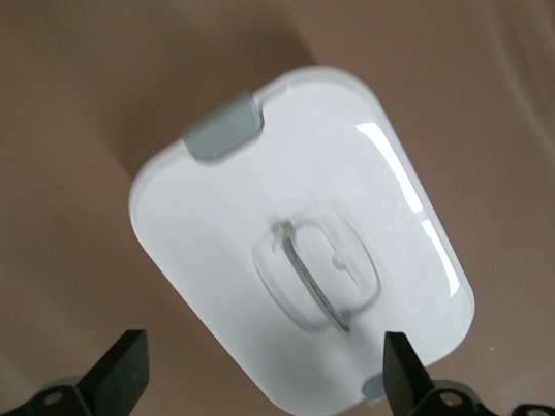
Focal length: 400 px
The spot at pixel (0, 385) has a depth from the camera of 57cm.
The spot at pixel (209, 246) has a depth from the camera of 36cm.
The spot at pixel (163, 359) has a depth from the camera of 57cm.
The spot at pixel (420, 314) has a depth from the camera of 40cm.
The spot at pixel (533, 336) has a depth from the camera of 61cm.
The spot at pixel (209, 76) has a depth from the camera of 45cm.
In this image, the depth of the spot at pixel (9, 276) is roughly 52cm.
